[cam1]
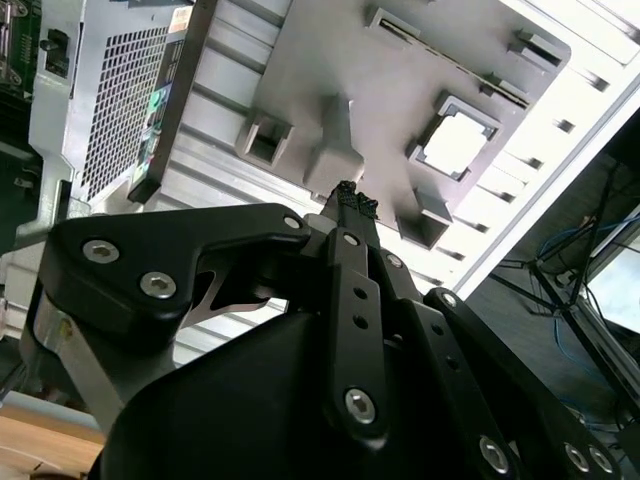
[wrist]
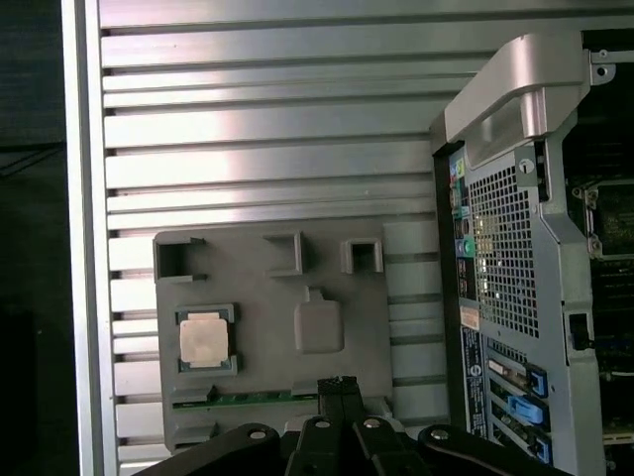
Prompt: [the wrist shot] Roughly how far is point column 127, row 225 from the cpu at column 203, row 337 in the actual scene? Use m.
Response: 0.133 m.

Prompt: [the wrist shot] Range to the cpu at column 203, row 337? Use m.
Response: 0.355 m.

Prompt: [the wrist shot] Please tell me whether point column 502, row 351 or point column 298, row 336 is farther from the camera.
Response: Point column 502, row 351.

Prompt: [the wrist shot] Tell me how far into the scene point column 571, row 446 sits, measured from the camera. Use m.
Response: 0.214 m.

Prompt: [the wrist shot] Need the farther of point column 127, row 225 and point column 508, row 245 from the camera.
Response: Point column 127, row 225.

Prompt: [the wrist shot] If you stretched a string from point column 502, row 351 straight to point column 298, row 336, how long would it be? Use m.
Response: 0.171 m.

